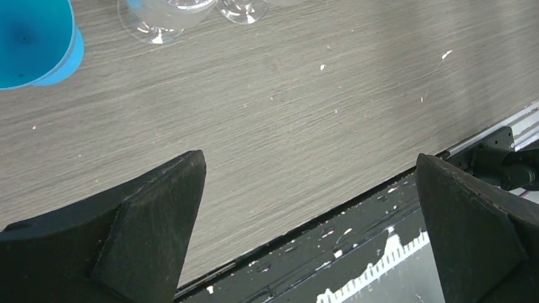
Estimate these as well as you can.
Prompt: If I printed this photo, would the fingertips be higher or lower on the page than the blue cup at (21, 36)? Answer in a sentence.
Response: In the photo, the fingertips appear lower than the blue cup at (21, 36).

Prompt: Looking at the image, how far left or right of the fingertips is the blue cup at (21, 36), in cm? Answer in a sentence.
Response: To line the gripper up with the blue cup at (21, 36), it needs to move 23.6 centimeters to the left.

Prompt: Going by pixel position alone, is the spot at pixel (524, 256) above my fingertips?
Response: No.

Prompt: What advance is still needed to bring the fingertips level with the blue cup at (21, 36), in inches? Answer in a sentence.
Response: The remaining forward travel before the fingers are even with the blue cup at (21, 36) is 6.1 inches.

